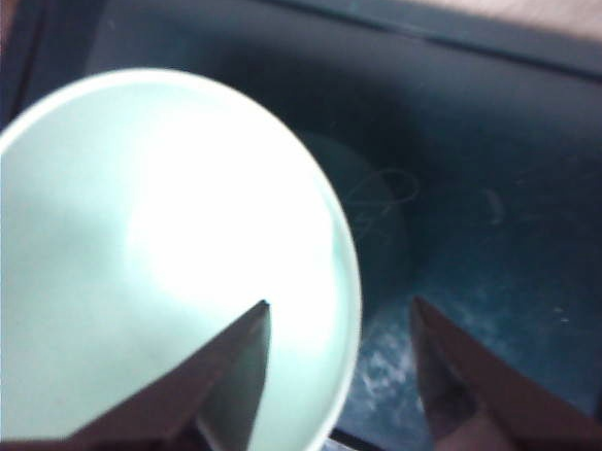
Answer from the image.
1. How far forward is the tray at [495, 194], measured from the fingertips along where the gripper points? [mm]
40 mm
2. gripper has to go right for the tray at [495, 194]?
yes
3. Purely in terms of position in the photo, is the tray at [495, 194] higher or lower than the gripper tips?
higher
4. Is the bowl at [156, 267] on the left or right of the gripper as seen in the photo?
left
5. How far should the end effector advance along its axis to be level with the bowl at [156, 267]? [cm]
5.1 cm
